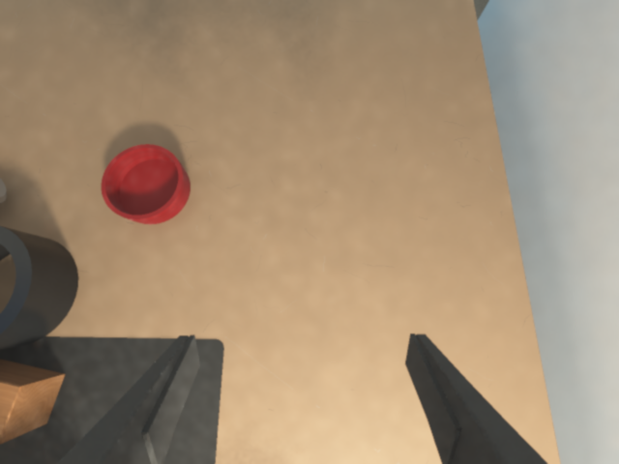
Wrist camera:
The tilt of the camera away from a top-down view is 14°.
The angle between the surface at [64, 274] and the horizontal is 90°.
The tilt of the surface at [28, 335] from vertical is 1°.
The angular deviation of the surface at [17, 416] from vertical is 0°.
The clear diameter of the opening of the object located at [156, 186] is 0.066 m.
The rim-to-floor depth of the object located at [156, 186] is 0.019 m.
